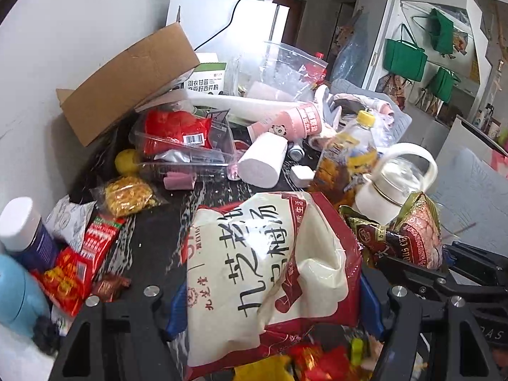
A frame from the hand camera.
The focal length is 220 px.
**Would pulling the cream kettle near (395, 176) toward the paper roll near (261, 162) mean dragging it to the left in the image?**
yes

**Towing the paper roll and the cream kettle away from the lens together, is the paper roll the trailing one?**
no

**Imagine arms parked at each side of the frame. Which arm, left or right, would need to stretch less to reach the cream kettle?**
right

